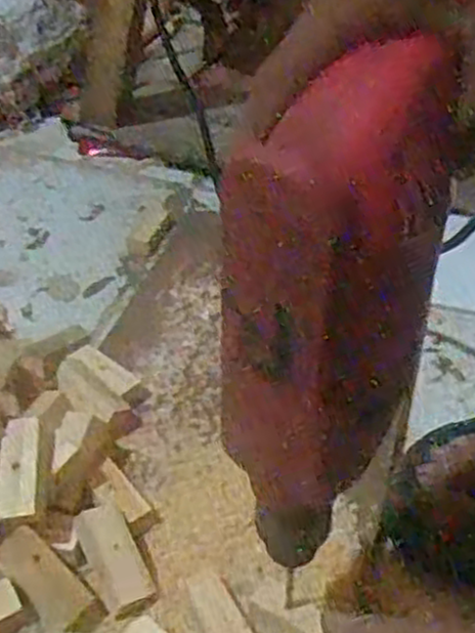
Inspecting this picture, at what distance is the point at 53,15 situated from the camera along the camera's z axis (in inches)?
29.54

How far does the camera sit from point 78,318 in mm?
601

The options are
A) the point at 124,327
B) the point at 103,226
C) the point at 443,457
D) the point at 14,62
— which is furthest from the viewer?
the point at 14,62

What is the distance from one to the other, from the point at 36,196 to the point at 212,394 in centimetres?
30.2

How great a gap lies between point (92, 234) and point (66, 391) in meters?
0.23

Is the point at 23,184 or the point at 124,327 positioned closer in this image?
the point at 124,327

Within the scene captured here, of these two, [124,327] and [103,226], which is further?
[103,226]

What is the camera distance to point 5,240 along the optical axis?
2.180 feet

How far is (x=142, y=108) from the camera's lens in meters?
0.84

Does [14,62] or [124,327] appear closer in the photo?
[124,327]

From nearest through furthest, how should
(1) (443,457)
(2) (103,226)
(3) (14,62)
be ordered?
(1) (443,457) → (2) (103,226) → (3) (14,62)

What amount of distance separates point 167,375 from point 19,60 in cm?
40.7

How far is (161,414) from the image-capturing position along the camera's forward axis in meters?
0.51

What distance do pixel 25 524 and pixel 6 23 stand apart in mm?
529

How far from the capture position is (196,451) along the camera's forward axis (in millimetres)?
486

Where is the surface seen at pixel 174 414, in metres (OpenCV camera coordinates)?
(-0.040, 0.061, 0.509)

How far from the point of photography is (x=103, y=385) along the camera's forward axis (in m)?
0.49

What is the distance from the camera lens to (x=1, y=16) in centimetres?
73.9

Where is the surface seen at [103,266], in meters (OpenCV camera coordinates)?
(-0.109, -0.042, 0.645)

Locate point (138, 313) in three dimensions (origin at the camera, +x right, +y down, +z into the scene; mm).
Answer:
(-73, -3, 585)

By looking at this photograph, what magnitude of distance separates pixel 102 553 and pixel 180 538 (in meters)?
0.05

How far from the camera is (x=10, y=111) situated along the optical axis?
31.12 inches

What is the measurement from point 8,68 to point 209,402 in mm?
440
